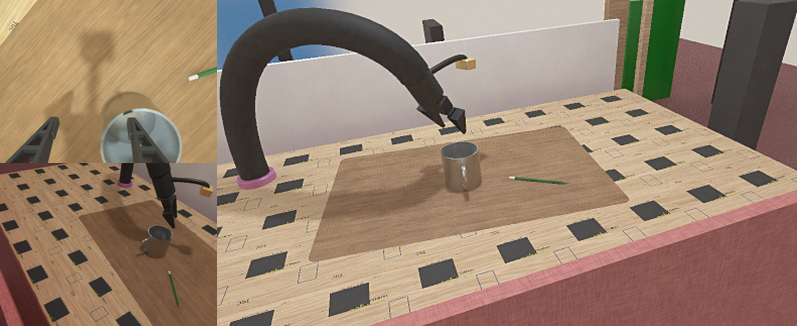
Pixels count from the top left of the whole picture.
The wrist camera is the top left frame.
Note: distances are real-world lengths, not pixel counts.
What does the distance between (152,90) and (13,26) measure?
24.9cm

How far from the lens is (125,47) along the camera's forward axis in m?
0.251

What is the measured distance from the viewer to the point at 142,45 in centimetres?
25.0

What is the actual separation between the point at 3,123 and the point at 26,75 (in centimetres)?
9.4

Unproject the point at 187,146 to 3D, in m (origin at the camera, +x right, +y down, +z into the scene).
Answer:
(0.135, 0.110, 0.271)

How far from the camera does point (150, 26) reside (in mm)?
247

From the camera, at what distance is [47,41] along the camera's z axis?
0.250 m

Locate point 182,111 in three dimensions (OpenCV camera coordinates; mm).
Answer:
(124, 49, 263)

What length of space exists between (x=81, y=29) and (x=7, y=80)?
15.0cm

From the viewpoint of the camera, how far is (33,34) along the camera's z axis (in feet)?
0.814

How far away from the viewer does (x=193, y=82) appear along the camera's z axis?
25.8 cm

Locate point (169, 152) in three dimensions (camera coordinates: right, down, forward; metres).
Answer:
(0.075, 0.088, 0.195)

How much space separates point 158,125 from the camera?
0.811 feet

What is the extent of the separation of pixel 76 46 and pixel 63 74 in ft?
0.169

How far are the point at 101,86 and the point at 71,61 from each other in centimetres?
6.4

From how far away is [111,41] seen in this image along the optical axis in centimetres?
25.0

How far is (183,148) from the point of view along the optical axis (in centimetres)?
27.2

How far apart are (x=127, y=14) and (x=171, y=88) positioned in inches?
5.48
